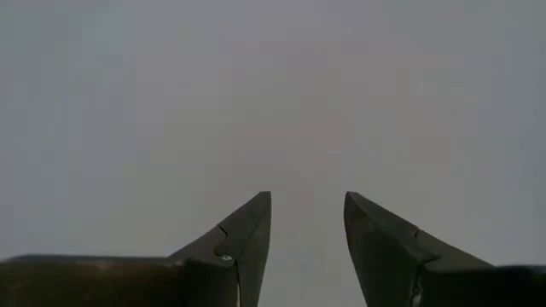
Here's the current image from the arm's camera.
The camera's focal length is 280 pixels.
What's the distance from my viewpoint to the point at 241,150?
About 22.2 centimeters.
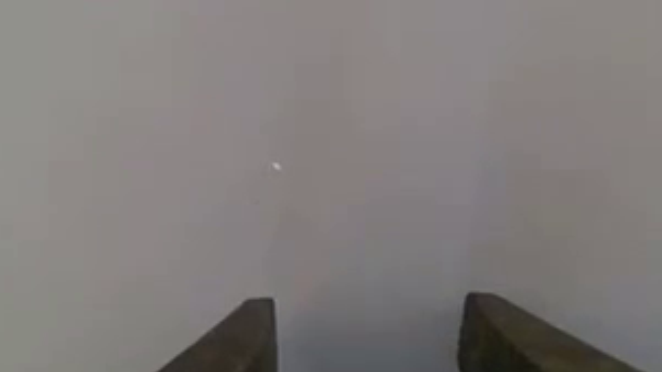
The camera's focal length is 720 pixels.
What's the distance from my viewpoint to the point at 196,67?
About 12.7 centimeters.
